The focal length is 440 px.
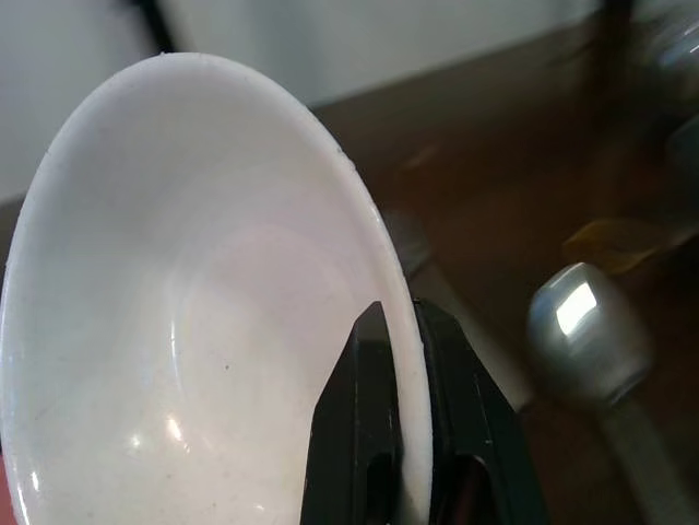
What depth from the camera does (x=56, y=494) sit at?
135 millimetres

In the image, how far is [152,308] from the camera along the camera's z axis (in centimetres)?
15.0

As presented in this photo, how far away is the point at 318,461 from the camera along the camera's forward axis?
65 mm

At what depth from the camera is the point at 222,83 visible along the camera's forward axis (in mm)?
93

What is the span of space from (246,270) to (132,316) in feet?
0.153

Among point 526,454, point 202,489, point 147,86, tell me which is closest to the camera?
point 526,454

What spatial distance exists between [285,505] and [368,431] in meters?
0.076

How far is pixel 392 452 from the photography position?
2.54 inches

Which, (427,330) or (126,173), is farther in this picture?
(126,173)

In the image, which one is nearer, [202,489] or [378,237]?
[378,237]

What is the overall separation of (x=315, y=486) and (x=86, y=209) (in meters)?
0.117

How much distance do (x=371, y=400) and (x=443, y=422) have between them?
0.037 ft

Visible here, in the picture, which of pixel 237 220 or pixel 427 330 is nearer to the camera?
pixel 427 330

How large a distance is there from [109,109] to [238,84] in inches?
1.80

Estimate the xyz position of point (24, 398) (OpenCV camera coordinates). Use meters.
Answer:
(-0.104, 0.046, 0.142)

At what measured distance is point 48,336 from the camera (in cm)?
14.4

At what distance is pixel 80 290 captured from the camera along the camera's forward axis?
0.146m

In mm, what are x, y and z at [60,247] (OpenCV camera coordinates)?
(-92, -3, 141)

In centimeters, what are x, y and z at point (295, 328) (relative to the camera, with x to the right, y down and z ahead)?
(-1.5, 2.0, 12.5)

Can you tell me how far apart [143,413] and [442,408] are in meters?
0.119

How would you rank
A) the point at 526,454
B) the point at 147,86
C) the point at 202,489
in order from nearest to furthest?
1. the point at 526,454
2. the point at 147,86
3. the point at 202,489

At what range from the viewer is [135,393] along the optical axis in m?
0.149

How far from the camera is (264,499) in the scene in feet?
0.421
